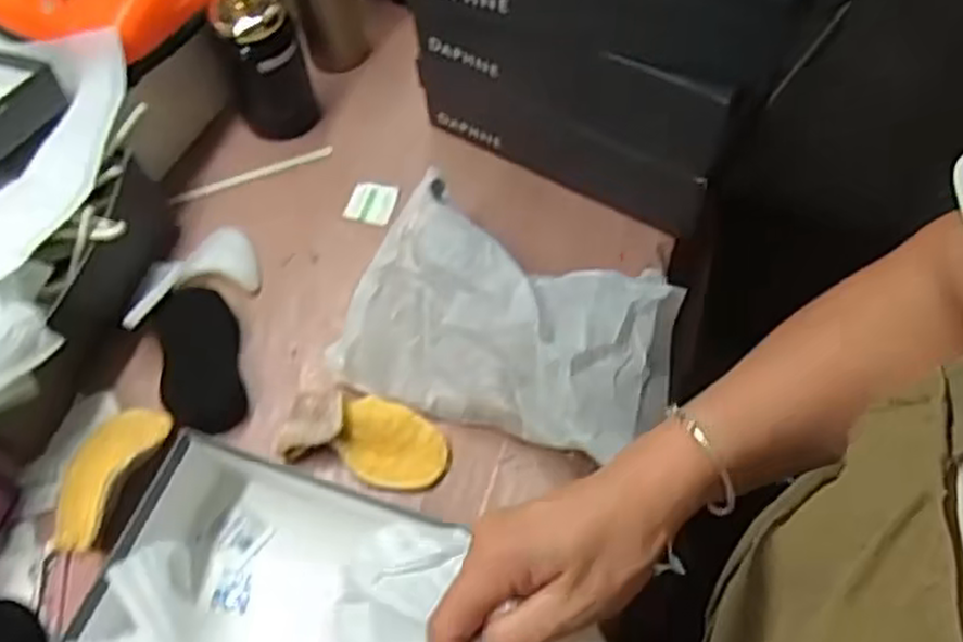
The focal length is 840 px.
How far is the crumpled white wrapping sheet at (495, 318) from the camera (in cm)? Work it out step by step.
Edges: (367, 268), (667, 403)
Actual size ≈ 27.0 cm
Size in the image = √((667 - 367)² + (403 - 268)²) = 329 px
Distance = focal length · actual size / size in the image = 840 · 27.0 / 329 = 68.9 cm
